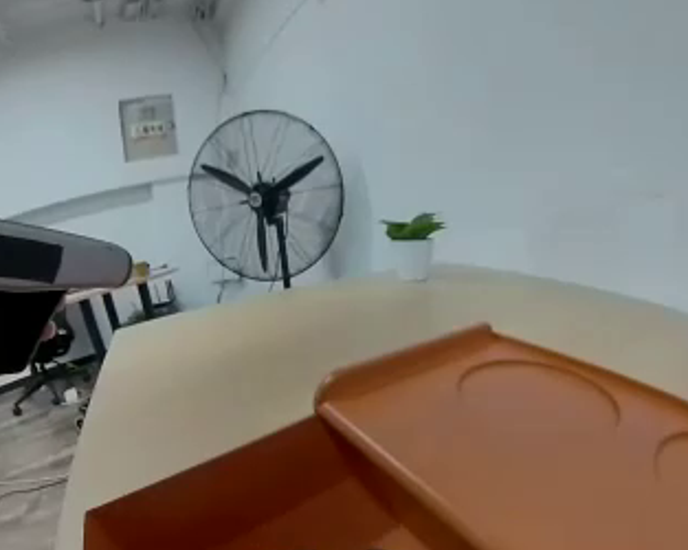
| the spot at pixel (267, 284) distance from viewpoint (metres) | 2.65 |
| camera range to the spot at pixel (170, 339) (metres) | 0.51 |
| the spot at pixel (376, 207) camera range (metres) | 1.38 |
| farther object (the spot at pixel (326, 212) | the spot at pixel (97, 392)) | spot at pixel (326, 212) |
